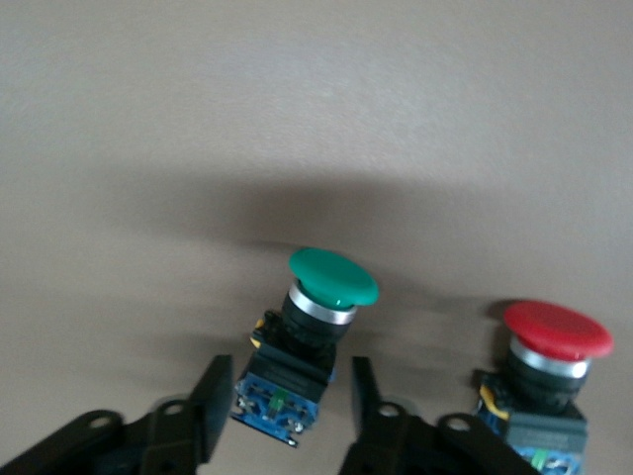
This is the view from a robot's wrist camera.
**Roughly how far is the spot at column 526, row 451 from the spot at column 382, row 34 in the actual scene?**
About 7.1 inches.

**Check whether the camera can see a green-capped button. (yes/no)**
Yes.

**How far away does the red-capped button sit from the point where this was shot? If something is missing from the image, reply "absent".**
About 5.9 inches.

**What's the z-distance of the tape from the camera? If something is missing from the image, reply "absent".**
absent

